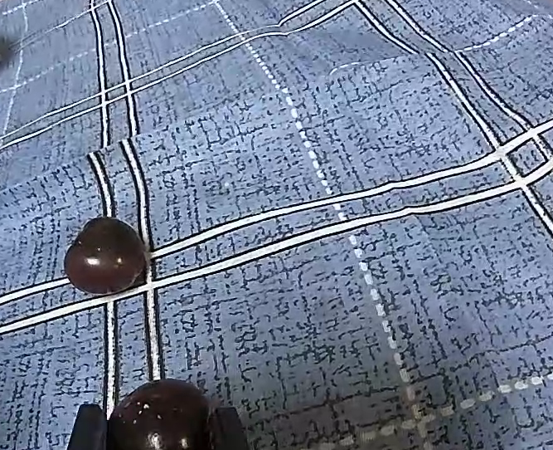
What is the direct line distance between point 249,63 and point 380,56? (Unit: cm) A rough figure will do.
7 centimetres
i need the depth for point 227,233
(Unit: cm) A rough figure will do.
18 centimetres
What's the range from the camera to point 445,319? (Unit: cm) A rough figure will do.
14 centimetres
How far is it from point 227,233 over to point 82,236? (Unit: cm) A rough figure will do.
5 centimetres
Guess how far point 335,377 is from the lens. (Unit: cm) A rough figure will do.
14 centimetres
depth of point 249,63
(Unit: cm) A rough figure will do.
25 centimetres
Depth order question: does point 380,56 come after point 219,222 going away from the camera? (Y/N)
Y
